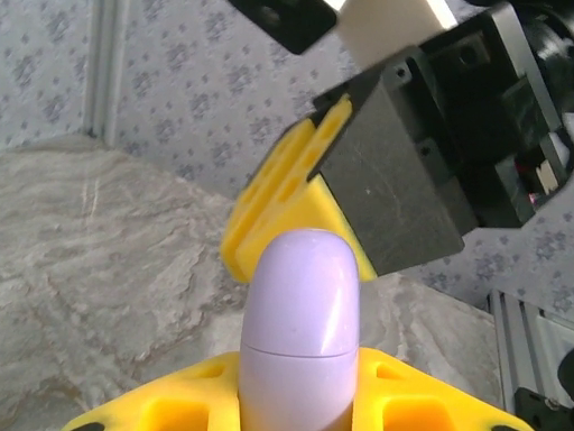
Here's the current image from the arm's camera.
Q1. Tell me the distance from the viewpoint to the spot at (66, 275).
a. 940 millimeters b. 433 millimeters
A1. b.

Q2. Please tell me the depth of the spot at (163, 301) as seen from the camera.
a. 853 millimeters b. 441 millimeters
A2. b.

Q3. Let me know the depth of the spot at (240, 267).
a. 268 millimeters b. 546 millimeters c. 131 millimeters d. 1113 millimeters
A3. c.

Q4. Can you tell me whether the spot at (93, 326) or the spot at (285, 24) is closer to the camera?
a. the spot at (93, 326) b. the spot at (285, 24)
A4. b.

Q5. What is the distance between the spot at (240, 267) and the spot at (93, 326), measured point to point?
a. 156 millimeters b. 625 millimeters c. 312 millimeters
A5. c.

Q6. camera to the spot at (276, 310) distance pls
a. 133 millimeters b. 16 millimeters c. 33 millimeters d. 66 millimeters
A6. d.

